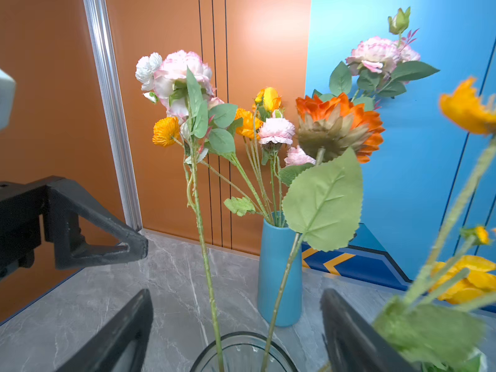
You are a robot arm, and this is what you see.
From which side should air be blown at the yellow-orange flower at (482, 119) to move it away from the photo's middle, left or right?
Left
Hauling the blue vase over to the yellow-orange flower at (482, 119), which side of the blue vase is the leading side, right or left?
Right
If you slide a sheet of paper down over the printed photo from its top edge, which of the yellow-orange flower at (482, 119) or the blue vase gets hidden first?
The yellow-orange flower
